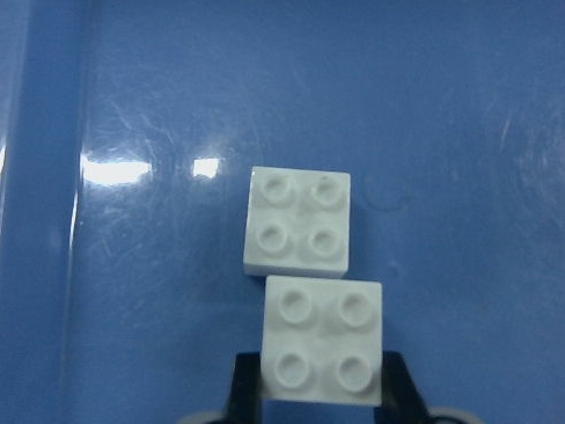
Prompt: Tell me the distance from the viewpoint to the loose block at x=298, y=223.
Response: 16.6 centimetres

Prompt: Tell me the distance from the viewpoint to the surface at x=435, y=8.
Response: 21.3 centimetres

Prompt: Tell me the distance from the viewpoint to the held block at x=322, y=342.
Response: 14.5 centimetres

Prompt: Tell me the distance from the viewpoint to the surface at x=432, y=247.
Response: 18.5 centimetres

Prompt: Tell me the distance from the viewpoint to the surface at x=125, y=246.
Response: 18.2 centimetres

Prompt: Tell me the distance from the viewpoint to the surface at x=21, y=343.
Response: 15.8 centimetres

